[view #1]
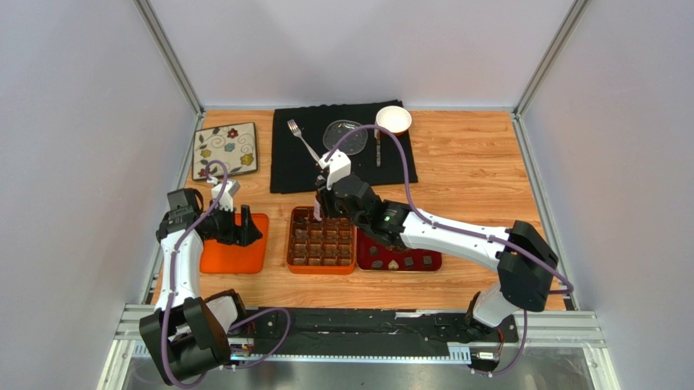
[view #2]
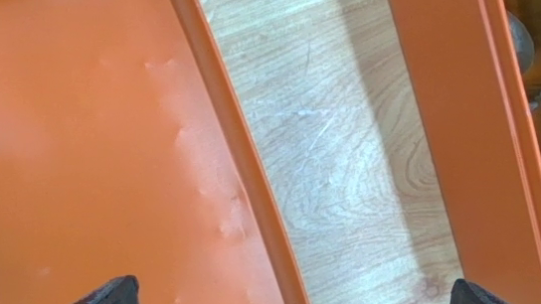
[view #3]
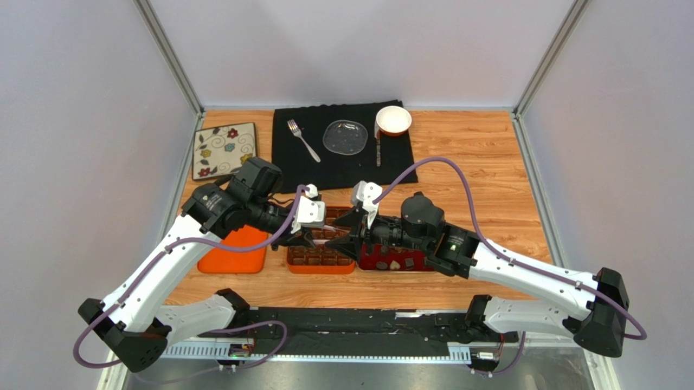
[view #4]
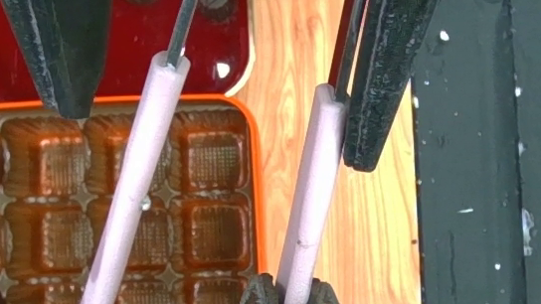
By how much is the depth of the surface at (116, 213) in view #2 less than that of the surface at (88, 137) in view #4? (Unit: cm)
14.4
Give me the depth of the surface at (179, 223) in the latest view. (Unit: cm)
37.5
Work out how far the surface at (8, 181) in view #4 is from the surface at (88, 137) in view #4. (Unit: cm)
4.7
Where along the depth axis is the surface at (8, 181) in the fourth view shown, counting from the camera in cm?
34.9
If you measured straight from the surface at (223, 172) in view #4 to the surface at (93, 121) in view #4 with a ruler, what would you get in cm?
7.9
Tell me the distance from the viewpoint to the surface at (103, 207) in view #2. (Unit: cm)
21.5
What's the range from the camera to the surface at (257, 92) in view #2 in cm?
23.2
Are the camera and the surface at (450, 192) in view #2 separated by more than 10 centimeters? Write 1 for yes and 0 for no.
1
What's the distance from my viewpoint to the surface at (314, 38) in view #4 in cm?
39.7
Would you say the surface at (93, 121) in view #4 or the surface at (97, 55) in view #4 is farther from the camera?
surface at (93, 121) in view #4
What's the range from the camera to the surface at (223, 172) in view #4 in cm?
38.2
